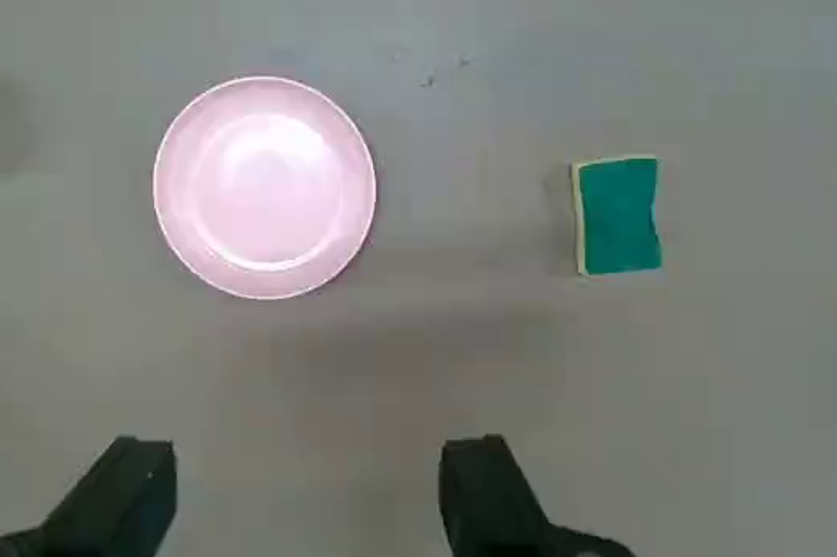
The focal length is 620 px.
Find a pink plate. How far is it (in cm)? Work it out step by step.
Location: (262, 166)
Edge pixels: (155, 187), (375, 187)
Apparent size = 375 - 155 = 220 px
Physical size ≈ 19.7 cm
Depth = focal length × physical size / apparent size = 620 × 19.7 / 220 = 55.5 cm
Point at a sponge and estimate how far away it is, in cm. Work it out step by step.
Location: (616, 235)
Edge pixels: (614, 160), (621, 272)
Apparent size = √((621 - 614)² + (272 - 160)²) = 112 px
Physical size ≈ 10.0 cm
Depth = focal length × physical size / apparent size = 620 × 10.0 / 112 = 55.4 cm
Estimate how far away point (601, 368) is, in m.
0.599
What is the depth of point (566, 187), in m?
0.570
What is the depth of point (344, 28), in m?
0.550
